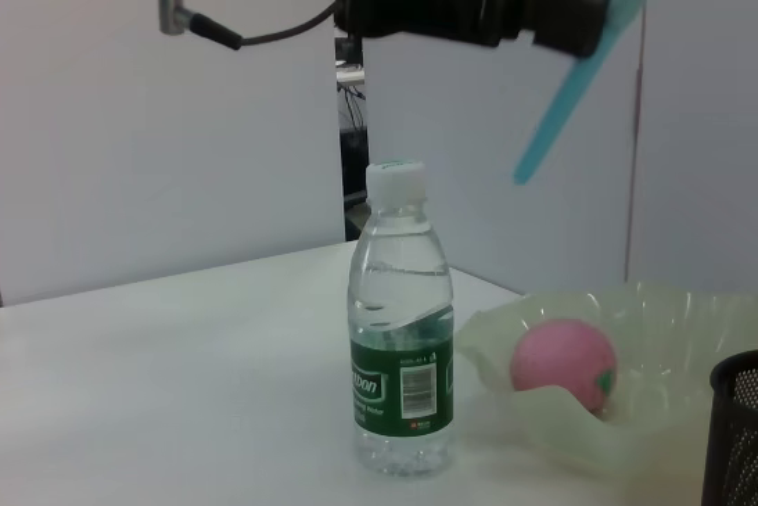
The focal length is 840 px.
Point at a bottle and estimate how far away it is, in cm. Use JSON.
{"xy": [399, 280], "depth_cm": 44.2}
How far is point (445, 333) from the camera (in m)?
0.458
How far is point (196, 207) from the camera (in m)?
0.901
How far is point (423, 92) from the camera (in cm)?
83.7
